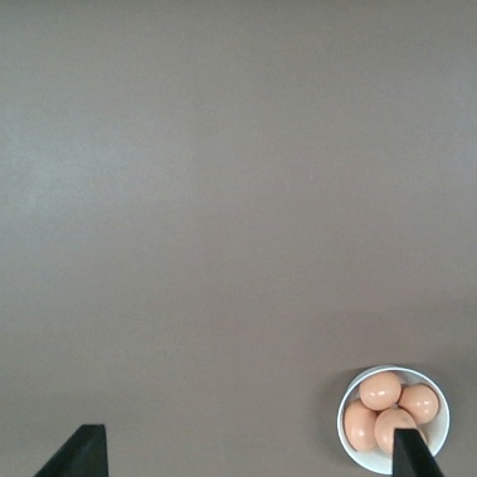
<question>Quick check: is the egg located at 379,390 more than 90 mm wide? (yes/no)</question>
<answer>no</answer>
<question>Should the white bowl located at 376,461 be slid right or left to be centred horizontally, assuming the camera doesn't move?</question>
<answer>left</answer>
